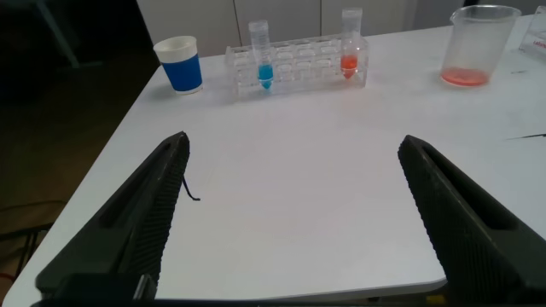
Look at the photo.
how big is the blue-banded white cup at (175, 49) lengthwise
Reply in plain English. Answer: close to 10.6 centimetres
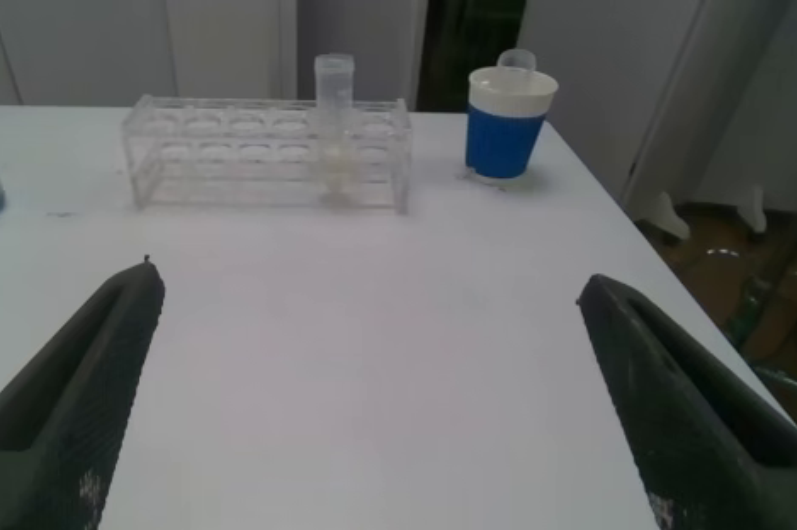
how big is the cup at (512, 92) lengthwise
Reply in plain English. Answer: close to 11.4 centimetres
